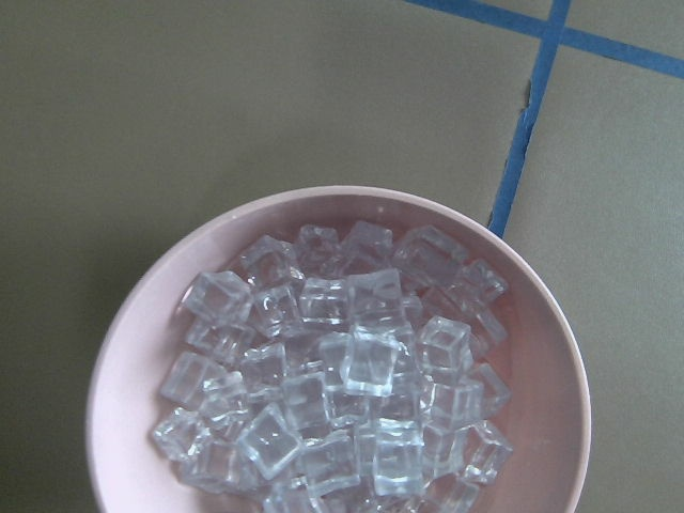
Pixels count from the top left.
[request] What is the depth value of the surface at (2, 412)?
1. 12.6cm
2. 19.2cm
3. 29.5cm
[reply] 3
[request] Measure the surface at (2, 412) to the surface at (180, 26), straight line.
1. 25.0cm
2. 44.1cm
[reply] 1
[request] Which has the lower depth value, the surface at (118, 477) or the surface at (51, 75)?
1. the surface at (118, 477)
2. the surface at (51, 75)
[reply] 1
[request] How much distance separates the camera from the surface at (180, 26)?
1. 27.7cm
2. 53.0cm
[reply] 1
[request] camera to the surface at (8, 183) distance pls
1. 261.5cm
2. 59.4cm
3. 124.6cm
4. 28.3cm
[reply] 4
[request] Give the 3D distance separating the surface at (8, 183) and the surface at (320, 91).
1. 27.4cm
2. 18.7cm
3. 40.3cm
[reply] 2
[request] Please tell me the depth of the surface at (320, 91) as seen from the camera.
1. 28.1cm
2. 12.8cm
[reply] 1
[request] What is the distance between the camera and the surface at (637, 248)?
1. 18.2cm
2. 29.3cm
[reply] 2
